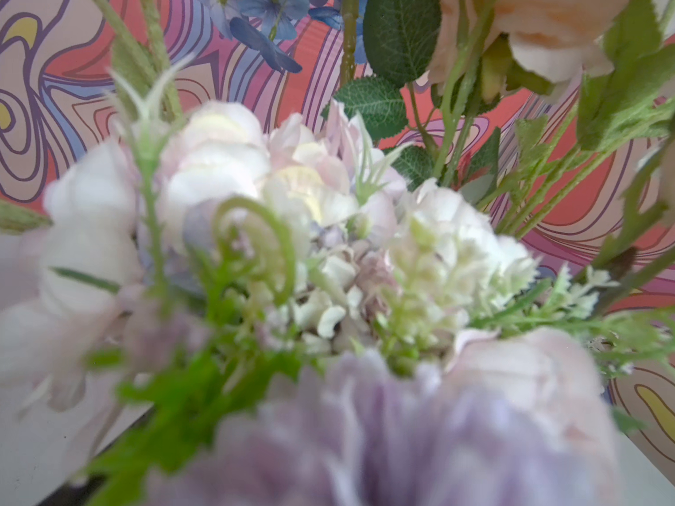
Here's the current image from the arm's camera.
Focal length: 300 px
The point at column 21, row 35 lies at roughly 13.0 in from the camera.
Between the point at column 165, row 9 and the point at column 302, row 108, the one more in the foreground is the point at column 165, row 9.
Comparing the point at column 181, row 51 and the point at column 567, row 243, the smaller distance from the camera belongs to the point at column 181, row 51.
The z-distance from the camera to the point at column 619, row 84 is 5.4 in.
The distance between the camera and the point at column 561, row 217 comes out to 27.1 in.
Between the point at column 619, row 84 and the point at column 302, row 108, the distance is 18.2 in.
